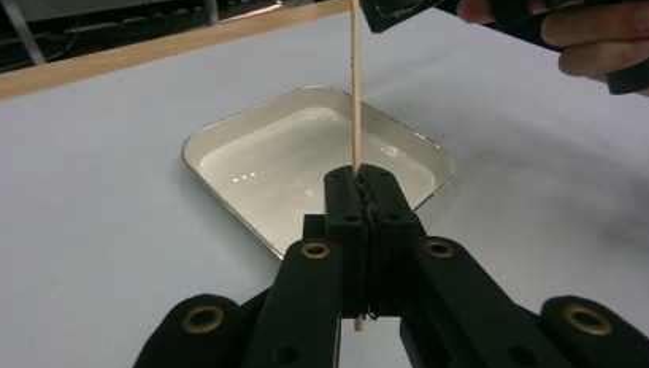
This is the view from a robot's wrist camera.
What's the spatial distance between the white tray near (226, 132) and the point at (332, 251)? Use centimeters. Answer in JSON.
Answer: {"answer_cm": 21.1}
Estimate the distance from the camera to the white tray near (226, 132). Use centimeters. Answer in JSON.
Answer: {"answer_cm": 26.1}
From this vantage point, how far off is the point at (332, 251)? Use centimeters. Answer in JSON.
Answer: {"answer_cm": 7.1}
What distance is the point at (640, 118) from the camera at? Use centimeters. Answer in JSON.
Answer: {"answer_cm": 35.0}
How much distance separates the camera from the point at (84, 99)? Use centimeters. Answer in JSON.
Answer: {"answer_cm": 29.8}
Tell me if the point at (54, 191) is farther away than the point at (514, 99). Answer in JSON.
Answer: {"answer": false}
